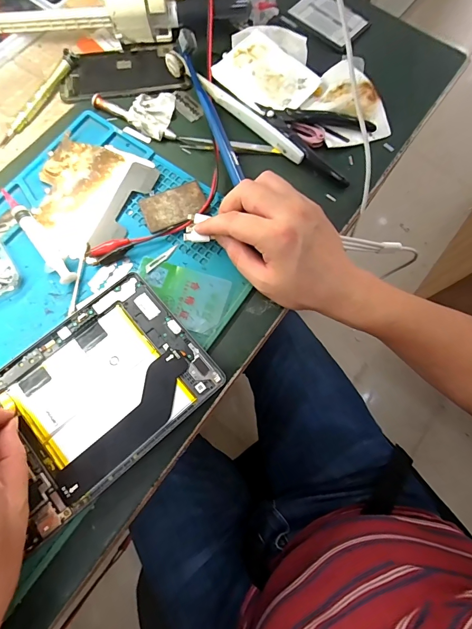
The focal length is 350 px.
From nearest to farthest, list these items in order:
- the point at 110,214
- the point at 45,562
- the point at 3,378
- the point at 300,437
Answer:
the point at 45,562, the point at 3,378, the point at 110,214, the point at 300,437

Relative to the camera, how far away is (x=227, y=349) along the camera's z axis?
0.301 m

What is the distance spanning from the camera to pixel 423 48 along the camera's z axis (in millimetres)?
377

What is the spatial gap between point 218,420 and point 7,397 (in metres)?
0.801

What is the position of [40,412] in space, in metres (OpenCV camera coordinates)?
(-0.155, 0.077, 0.275)

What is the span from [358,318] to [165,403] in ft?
0.573

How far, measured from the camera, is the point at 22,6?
39.9 cm

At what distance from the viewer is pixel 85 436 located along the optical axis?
27.1 centimetres

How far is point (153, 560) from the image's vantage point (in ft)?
1.582

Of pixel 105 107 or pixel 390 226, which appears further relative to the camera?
pixel 390 226

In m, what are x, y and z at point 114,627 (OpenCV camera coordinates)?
(-0.310, 0.798, 0.884)

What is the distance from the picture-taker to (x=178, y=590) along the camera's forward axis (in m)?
0.450

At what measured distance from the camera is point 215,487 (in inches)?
20.23

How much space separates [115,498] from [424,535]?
0.338 meters

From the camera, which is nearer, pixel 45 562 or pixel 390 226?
pixel 45 562

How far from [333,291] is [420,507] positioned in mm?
366

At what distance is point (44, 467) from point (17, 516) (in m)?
0.040

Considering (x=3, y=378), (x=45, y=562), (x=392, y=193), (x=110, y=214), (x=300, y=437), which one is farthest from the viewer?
(x=392, y=193)

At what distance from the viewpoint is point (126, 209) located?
332 mm

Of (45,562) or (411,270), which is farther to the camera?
(411,270)

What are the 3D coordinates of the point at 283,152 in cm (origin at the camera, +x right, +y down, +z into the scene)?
(4.7, -16.3, 34.8)

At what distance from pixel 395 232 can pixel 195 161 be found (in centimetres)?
109.4

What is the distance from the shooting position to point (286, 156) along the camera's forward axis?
0.349 m
